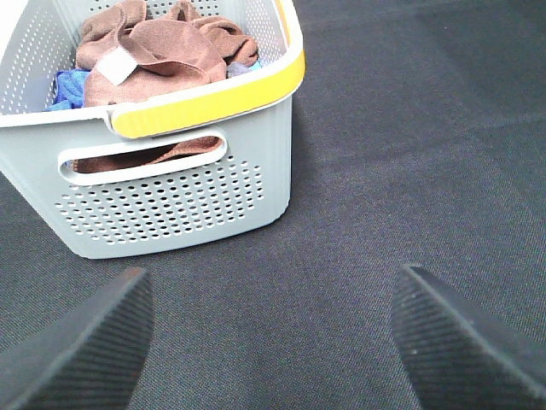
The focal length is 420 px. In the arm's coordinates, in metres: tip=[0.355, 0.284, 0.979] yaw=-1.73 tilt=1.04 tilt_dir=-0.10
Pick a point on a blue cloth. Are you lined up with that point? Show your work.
Blue cloth: at (69, 85)
Spot straight below the gripper: below the picture
Gap right in the picture ≈ -0.242 m
Gap up in the picture ≈ 0.338 m
Picture right, in the arm's axes = (cos(yaw), sin(yaw)) = (cos(-1.73), sin(-1.73)) = (-0.159, -0.987)
Picture up, in the arm's axes = (-sin(yaw), cos(yaw)) = (0.987, -0.159)
Move = gap right · picture right + gap up · picture up = -0.242 · (-0.159, -0.987) + 0.338 · (0.987, -0.159) = (0.372, 0.185) m
Target = tip + move = (0.355, 0.284) + (0.372, 0.185) = (0.727, 0.469) m
Distance to move = √(0.372² + 0.185²) = 0.415 m
Lined up (within 0.02 m)? 0.415 ≥ 0.02, so no
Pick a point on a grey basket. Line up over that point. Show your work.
Grey basket: at (171, 206)
Spot straight below the gripper: below the picture
Gap right in the picture ≈ -0.101 m
Gap up in the picture ≈ 0.165 m
Picture right, in the arm's axes = (cos(yaw), sin(yaw)) = (cos(-1.73), sin(-1.73)) = (-0.159, -0.987)
Picture up, in the arm's axes = (-sin(yaw), cos(yaw)) = (0.987, -0.159)
Move = gap right · picture right + gap up · picture up = -0.101 · (-0.159, -0.987) + 0.165 · (0.987, -0.159) = (0.179, 0.073) m
Target = tip + move = (0.355, 0.284) + (0.179, 0.073) = (0.534, 0.357) m
Distance to move = √(0.179² + 0.073²) = 0.193 m
Lined up to begin with (within 0.02 m)? 0.193 ≥ 0.02, so no
